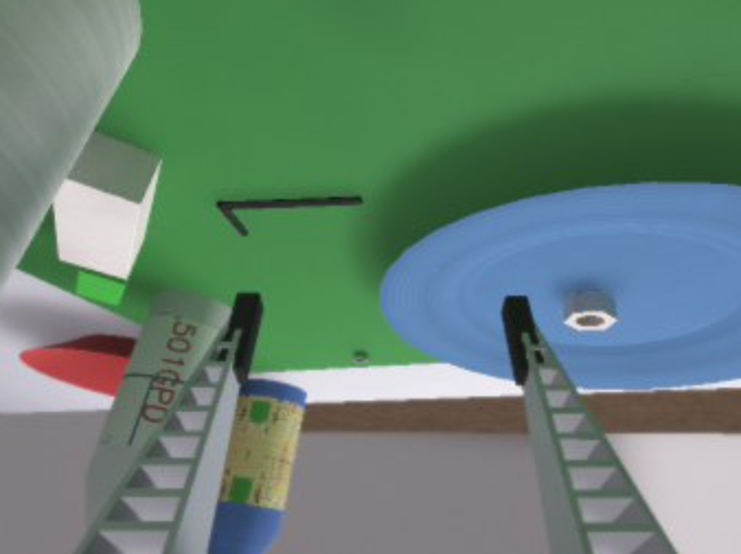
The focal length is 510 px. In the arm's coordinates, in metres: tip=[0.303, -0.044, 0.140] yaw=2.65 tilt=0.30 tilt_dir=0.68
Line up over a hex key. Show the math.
Hex key: pixel (281, 204)
Spot straight below the gripper: (404, 151)
Gap right in the picture ≈ -0.046 m
Gap up in the picture ≈ -0.035 m
Picture right, in the arm's axes = (cos(yaw), sin(yaw)) = (cos(2.65), sin(2.65)) = (-0.882, 0.472)
Picture up, in the arm's axes = (-sin(yaw), cos(yaw)) = (-0.472, -0.882)
Move = gap right × picture right + gap up × picture up = -0.046 × (-0.882, 0.472) + (-0.035) × (-0.472, -0.882) = (0.057, 0.009) m
New position = tip + move = (0.303, -0.044) + (0.057, 0.009) = (0.360, -0.035) m
Length of the move = √(0.057² + 0.009²) = 0.058 m
Already lined up (within 0.02 m)? 0.058 ≥ 0.02, so no
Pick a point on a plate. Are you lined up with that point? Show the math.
Plate: pixel (665, 279)
Spot straight below the gripper: (404, 151)
Gap right in the picture ≈ 0.109 m
Gap up in the picture ≈ -0.055 m
Picture right, in the arm's axes = (cos(yaw), sin(yaw)) = (cos(2.65), sin(2.65)) = (-0.882, 0.472)
Picture up, in the arm's axes = (-sin(yaw), cos(yaw)) = (-0.472, -0.882)
Move = gap right × picture right + gap up × picture up = 0.109 × (-0.882, 0.472) + (-0.055) × (-0.472, -0.882) = (-0.070, 0.100) m
New position = tip + move = (0.303, -0.044) + (-0.070, 0.100) = (0.233, 0.056) m
Length of the move = √((-0.070)² + 0.100²) = 0.122 m
Lined up (within 0.02 m)? 0.122 ≥ 0.02, so no
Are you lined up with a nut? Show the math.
Nut: pixel (588, 305)
Spot straight below the gripper: (404, 151)
Gap right in the picture ≈ 0.083 m
Gap up in the picture ≈ -0.072 m
Picture right, in the arm's axes = (cos(yaw), sin(yaw)) = (cos(2.65), sin(2.65)) = (-0.882, 0.472)
Picture up, in the arm's axes = (-sin(yaw), cos(yaw)) = (-0.472, -0.882)
Move = gap right × picture right + gap up × picture up = 0.083 × (-0.882, 0.472) + (-0.072) × (-0.472, -0.882) = (-0.039, 0.103) m
New position = tip + move = (0.303, -0.044) + (-0.039, 0.103) = (0.264, 0.059) m
Length of the move = √((-0.039)² + 0.103²) = 0.110 m
Lined up (within 0.02 m)? 0.110 ≥ 0.02, so no
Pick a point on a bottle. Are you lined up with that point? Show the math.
Bottle: pixel (150, 386)
Spot straight below the gripper: (404, 151)
Gap right in the picture ≈ -0.120 m
Gap up in the picture ≈ -0.137 m
Picture right, in the arm's axes = (cos(yaw), sin(yaw)) = (cos(2.65), sin(2.65)) = (-0.882, 0.472)
Picture up, in the arm's axes = (-sin(yaw), cos(yaw)) = (-0.472, -0.882)
Move = gap right × picture right + gap up × picture up = -0.120 × (-0.882, 0.472) + (-0.137) × (-0.472, -0.882) = (0.171, 0.064) m
New position = tip + move = (0.303, -0.044) + (0.171, 0.064) = (0.474, 0.020) m
Length of the move = √(0.171² + 0.064²) = 0.183 m
Lined up (within 0.02 m)? 0.183 ≥ 0.02, so no
